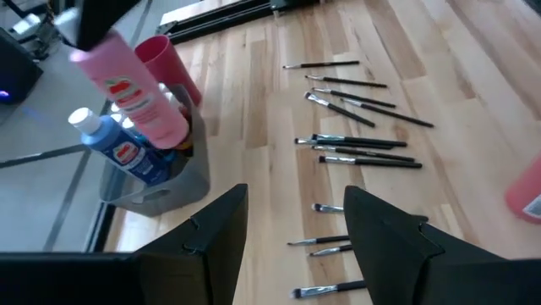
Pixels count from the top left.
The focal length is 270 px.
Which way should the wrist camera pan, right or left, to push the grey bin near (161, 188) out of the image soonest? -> right
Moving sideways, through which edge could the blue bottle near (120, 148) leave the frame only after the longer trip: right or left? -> right
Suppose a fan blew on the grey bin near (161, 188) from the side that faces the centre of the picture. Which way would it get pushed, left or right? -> left
